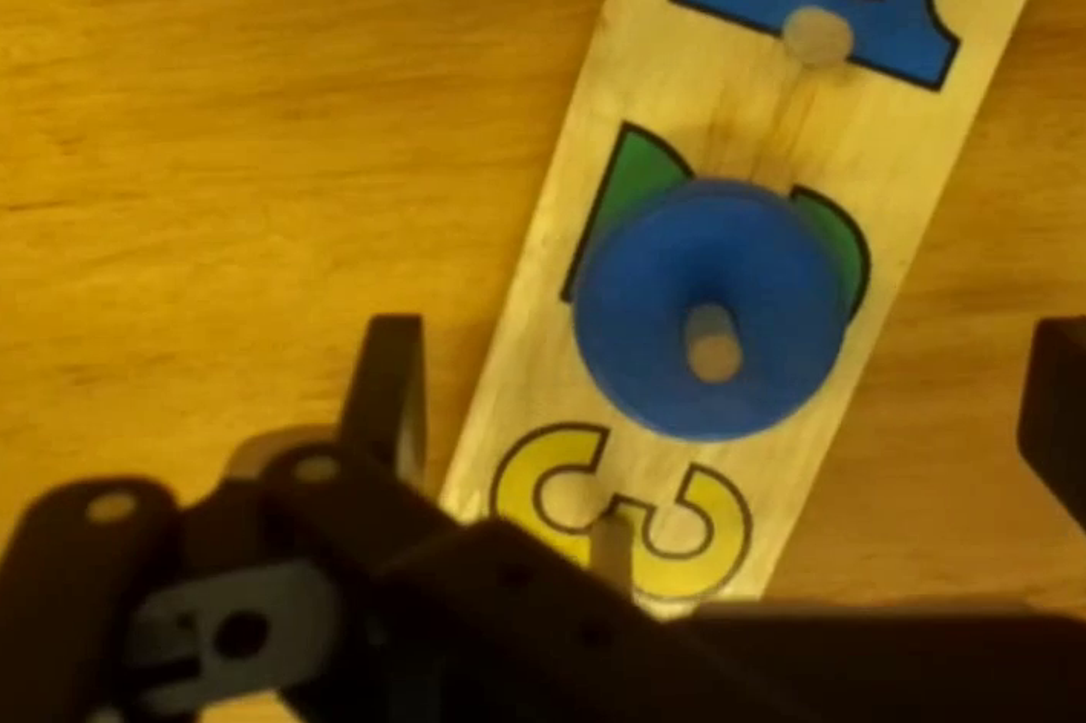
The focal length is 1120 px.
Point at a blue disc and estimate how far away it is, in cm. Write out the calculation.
Pixel: (716, 244)
Endpoints: (602, 391), (818, 238)
Apparent size = √((818 - 602)² + (391 - 238)²) = 265 px
Actual size ≈ 3.9 cm
Distance = focal length × actual size / apparent size = 1120 × 3.9 / 265 = 16.5 cm
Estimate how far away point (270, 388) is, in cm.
19.2
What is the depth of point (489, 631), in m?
0.084
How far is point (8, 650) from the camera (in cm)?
8.7
